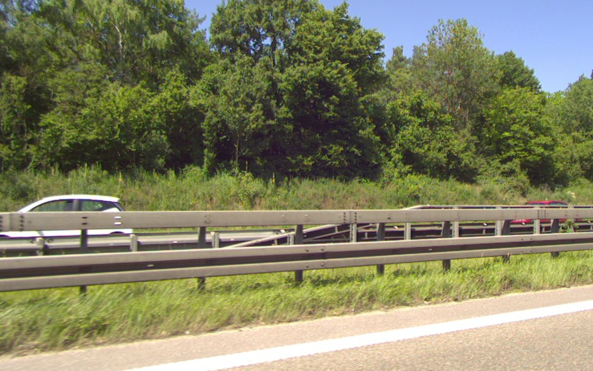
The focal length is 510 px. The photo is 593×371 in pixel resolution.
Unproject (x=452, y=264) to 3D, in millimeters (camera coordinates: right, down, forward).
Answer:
(2523, 1228, 8267)

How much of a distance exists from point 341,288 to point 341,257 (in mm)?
547

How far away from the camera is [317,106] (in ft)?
116

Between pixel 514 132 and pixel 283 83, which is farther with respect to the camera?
pixel 514 132

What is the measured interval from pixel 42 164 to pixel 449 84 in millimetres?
32216

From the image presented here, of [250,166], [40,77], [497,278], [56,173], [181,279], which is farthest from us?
[250,166]

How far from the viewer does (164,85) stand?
3428 cm

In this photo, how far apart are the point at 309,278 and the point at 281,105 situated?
2879cm

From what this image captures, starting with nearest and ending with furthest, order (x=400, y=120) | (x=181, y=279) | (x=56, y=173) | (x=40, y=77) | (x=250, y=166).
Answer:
(x=181, y=279) → (x=56, y=173) → (x=40, y=77) → (x=250, y=166) → (x=400, y=120)

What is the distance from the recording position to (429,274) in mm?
7022

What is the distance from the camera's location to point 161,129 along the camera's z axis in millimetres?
32487

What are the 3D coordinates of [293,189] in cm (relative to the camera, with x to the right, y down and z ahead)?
(-18, 24, 3349)

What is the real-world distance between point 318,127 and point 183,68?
10.5 metres

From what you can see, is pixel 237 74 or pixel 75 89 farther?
pixel 237 74

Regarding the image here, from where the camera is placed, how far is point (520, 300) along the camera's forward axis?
6.68 m

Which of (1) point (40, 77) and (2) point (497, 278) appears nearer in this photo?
(2) point (497, 278)

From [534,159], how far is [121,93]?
126ft

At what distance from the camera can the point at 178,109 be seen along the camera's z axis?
3244 cm

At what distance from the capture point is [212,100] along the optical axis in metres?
32.1

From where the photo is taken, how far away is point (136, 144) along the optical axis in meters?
32.1

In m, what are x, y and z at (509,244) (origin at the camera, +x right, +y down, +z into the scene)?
(3.41, 0.92, 8.18)

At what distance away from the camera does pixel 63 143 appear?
29804mm

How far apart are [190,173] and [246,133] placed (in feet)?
14.9
